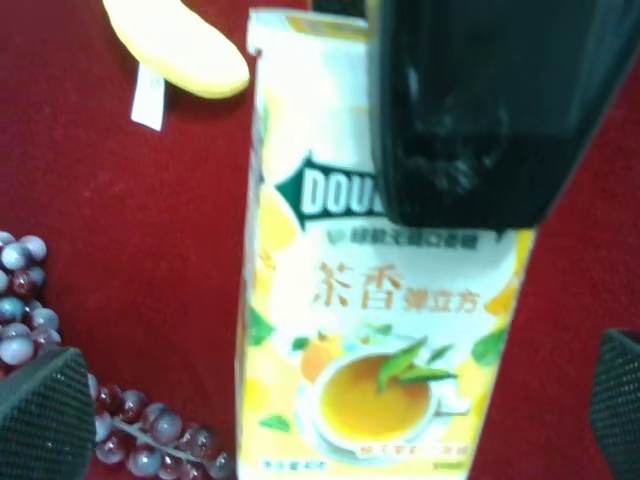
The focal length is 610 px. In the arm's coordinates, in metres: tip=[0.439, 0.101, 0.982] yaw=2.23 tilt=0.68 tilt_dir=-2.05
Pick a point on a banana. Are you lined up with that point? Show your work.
Banana: at (163, 34)
Where the gripper would land if lowered straight down: (471, 364)
Offset right in the image ≈ -0.165 m
Offset up in the image ≈ 0.208 m
Image right, in the arm's axes = (cos(yaw), sin(yaw)) = (cos(2.23), sin(2.23)) = (-0.612, 0.790)
Image up, in the arm's axes = (-sin(yaw), cos(yaw)) = (-0.790, -0.612)
Move = offset right × image right + offset up × image up = -0.165 × (-0.612, 0.790) + 0.208 × (-0.790, -0.612) = (-0.063, -0.258) m
Target = tip + move = (0.439, 0.101) + (-0.063, -0.258) = (0.376, -0.157) m
Length of the move = √((-0.063)² + (-0.258)²) = 0.266 m
Lined up (within 0.02 m)? 0.266 ≥ 0.02, so no
